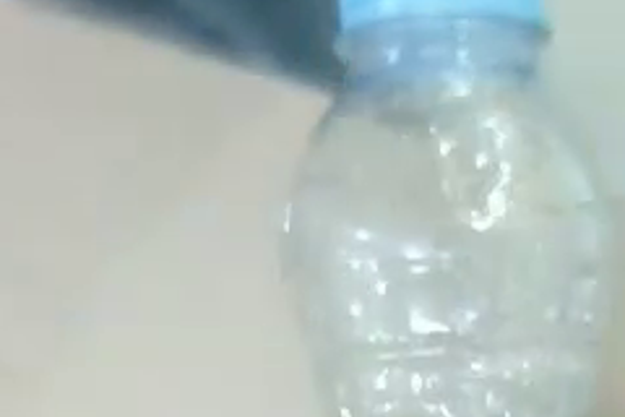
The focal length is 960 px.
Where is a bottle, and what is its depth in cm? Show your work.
Pixel: (449, 233)
Endpoints: (320, 378), (604, 312)
Size in pixels = sqrt((604 - 320)^2 + (378 - 312)^2) = 292 px
Physical size ≈ 3.7 cm
Distance from the camera = focal length * physical size / size in pixels = 960 * 3.7 / 292 = 12.2 cm
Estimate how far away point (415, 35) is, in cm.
11.7
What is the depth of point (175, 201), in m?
0.312
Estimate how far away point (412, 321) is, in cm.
11.4
